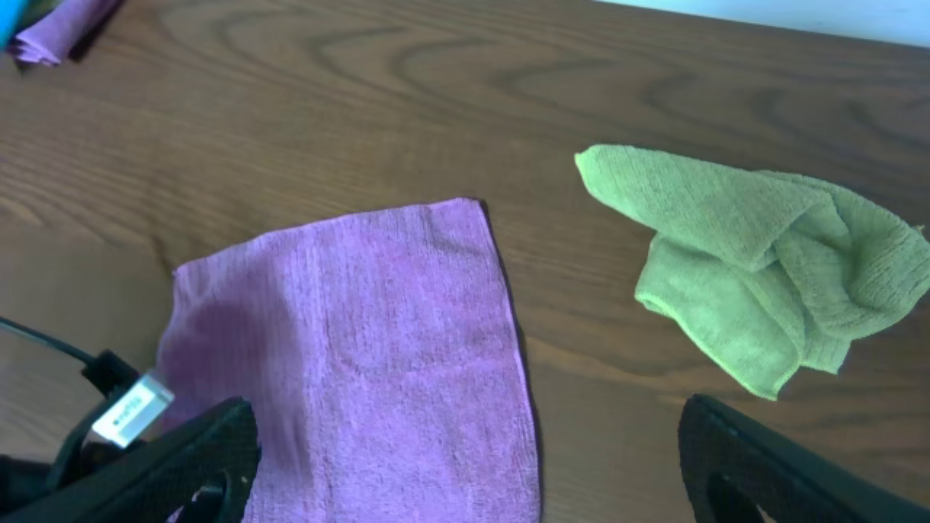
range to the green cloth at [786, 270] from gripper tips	13.6 inches
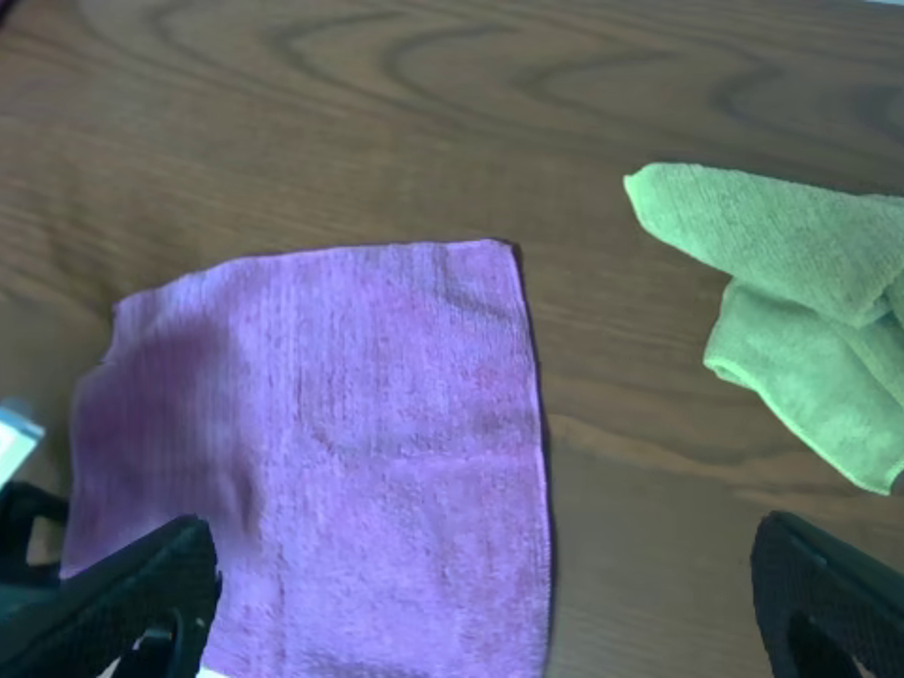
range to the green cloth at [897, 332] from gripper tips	13.6 inches
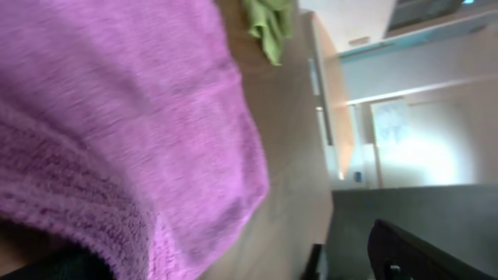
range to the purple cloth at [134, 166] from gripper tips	4.1 inches
